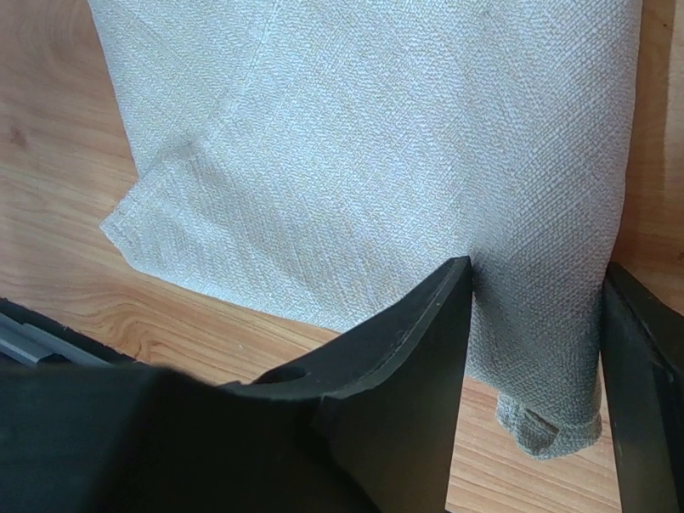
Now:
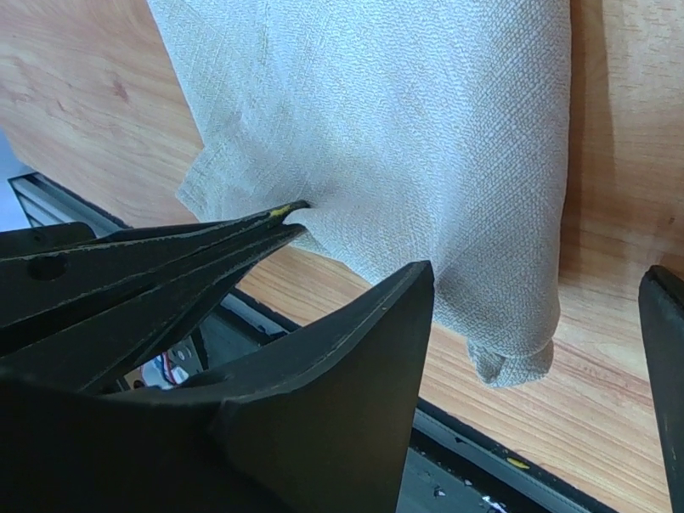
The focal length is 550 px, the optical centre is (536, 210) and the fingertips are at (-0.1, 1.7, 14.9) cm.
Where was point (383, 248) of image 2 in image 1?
[371, 289]
